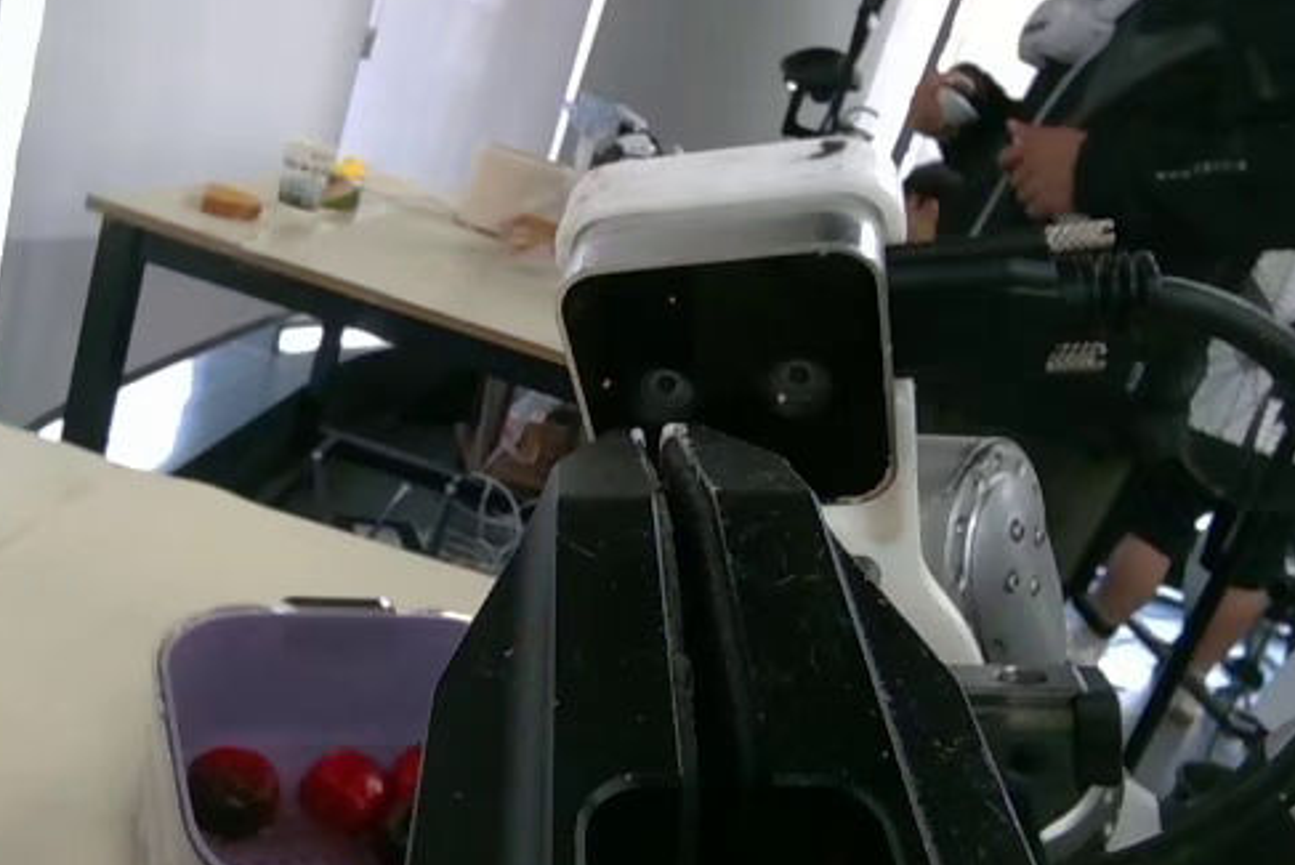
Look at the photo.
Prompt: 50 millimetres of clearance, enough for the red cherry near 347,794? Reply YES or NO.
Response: YES

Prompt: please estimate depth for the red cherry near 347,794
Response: The camera is 0.366 metres from the red cherry near 347,794.

